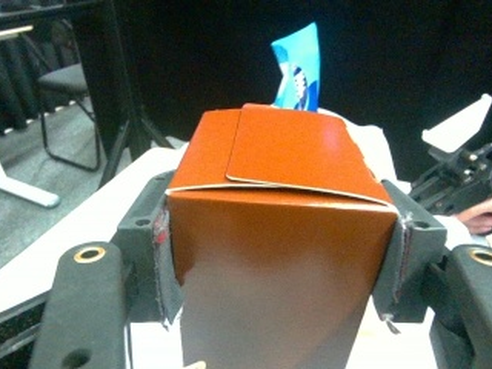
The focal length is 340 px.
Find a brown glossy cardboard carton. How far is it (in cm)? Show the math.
Position in the image: (283, 211)
Edges: (172, 237), (389, 237)
Apparent span = 389 - 172 = 217 px
Real span: about 5.2 cm
Depth = focal length * real span / apparent span = 340 * 5.2 / 217 = 8.1 cm
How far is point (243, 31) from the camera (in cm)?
123.1
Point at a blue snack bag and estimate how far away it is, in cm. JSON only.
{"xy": [295, 48], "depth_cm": 29.4}
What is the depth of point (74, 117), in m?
2.308
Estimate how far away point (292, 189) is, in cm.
8.1
